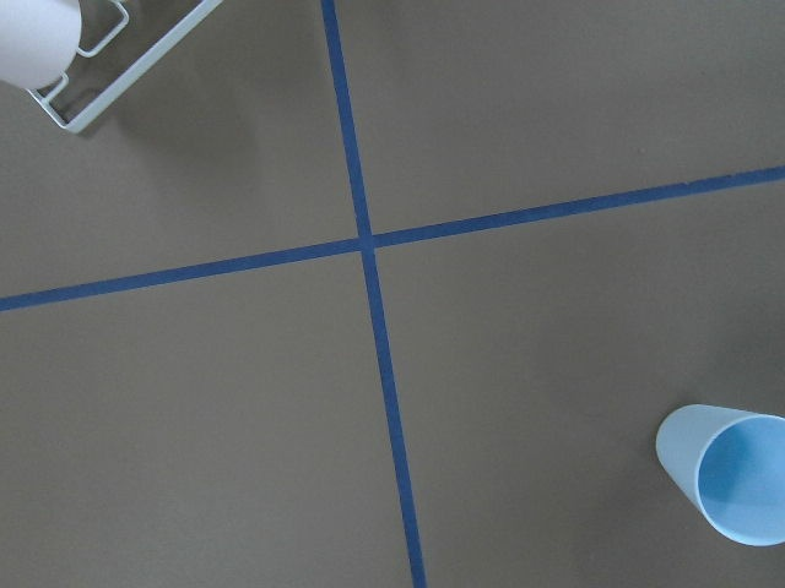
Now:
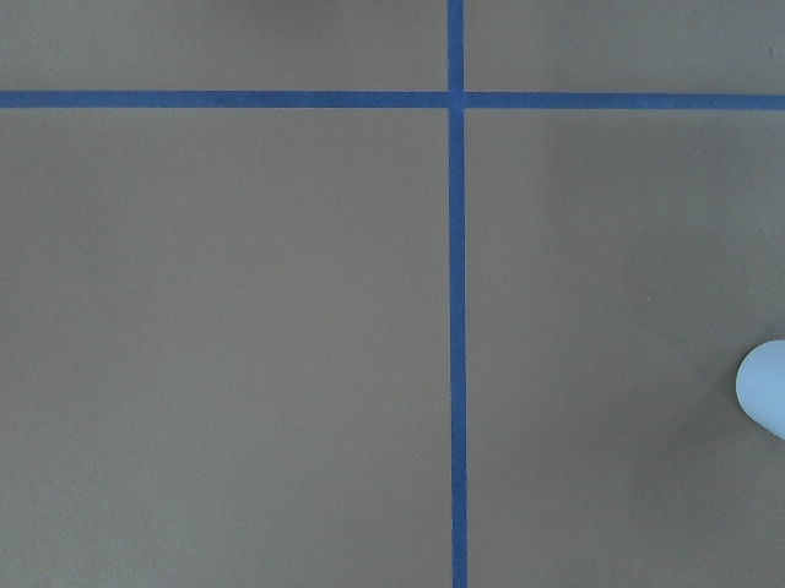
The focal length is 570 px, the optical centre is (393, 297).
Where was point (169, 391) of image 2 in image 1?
[170, 514]
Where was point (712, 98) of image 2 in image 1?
[590, 202]
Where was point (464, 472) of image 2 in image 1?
[423, 555]
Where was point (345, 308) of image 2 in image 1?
[300, 428]
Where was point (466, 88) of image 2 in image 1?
[373, 232]
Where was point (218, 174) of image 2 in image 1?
[184, 334]
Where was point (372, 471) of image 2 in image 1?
[344, 563]
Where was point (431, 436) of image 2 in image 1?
[389, 528]
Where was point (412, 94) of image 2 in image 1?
[329, 244]
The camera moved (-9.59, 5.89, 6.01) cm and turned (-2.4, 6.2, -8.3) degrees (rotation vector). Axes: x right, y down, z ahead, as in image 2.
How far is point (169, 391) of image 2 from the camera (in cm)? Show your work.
Match in image 1: (170, 514)
Lens distortion: small
Corrected for the turn = (170, 514) rotated by (2.4, -6.2, 8.3) degrees = (70, 458)
Shift in x = 70 − 169 = -99 px
Pixels from centre = 70 − 393 = -323 px
Depth = (focal length × move right − pixels from centre × move ahead) / shift = (570 × (-9.59) − (-323) × 6.01) / (-99) = (-5466.3 − (-1941.23)) / (-99) = -3525.07 / (-99) = 35.6 cm
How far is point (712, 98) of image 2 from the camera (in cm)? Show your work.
Match in image 1: (590, 202)
Lens distortion: small
Corrected for the turn = (590, 202) rotated by (2.4, -6.2, 8.3) degrees = (537, 205)
Shift in x = 537 − 712 = -175 px
Pixels from centre = 537 − 393 = 144 px
Depth = (focal length × move right − pixels from centre × move ahead) / shift = (570 × (-9.59) − 144 × 6.01) / (-175) = (-5466.3 − 865.44) / (-175) = -6331.74 / (-175) = 36.2 cm
